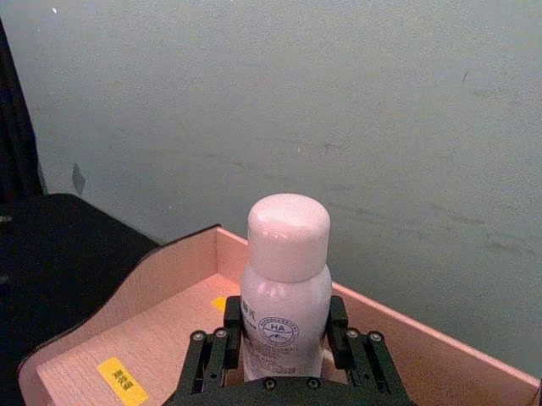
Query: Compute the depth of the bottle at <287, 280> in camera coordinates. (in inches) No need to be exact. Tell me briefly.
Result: The bottle at <287, 280> lies at roughly 5 inches from the camera.
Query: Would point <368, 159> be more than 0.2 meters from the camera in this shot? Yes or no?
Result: yes
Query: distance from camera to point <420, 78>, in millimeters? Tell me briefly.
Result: The depth of point <420, 78> is 260 millimeters.
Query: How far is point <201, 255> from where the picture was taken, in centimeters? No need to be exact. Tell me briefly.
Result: Looking through the camera, point <201, 255> is about 33 centimeters away.
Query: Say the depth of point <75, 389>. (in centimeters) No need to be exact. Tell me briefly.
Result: Looking through the camera, point <75, 389> is about 22 centimeters away.
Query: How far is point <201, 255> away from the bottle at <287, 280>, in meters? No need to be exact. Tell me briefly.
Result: From point <201, 255> to the bottle at <287, 280> it is 0.22 meters.
